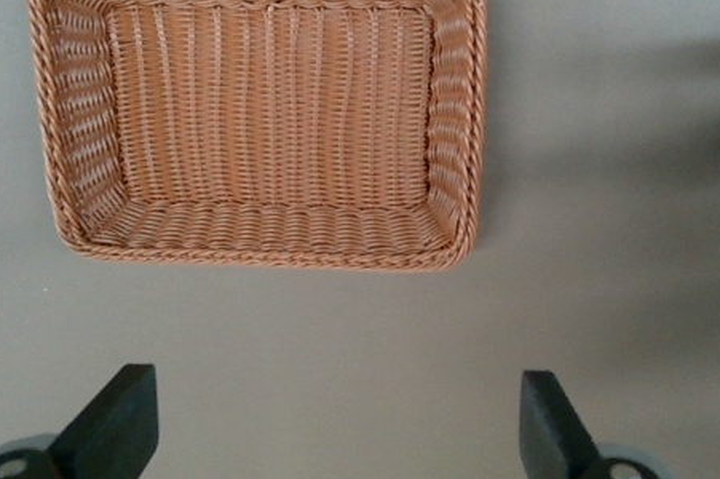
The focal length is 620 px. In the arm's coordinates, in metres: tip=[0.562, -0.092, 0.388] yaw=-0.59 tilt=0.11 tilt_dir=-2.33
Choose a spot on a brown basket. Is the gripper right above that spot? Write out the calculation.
Brown basket: at (251, 107)
Spot straight below the gripper: (375, 153)
Offset right in the picture ≈ -0.106 m
Offset up in the picture ≈ 0.042 m
Picture right, in the arm's axes = (cos(yaw), sin(yaw)) = (cos(-0.59), sin(-0.59)) = (0.831, -0.556)
Picture up, in the arm's axes = (-sin(yaw), cos(yaw)) = (0.556, 0.831)
Move = offset right · picture right + offset up · picture up = -0.106 · (0.831, -0.556) + 0.042 · (0.556, 0.831) = (-0.065, 0.094) m
New position = tip + move = (0.562, -0.092) + (-0.065, 0.094) = (0.497, 0.002) m
Distance to move = √((-0.065)² + 0.094²) = 0.114 m
Lined up (within 0.02 m)? 0.114 ≥ 0.02, so no
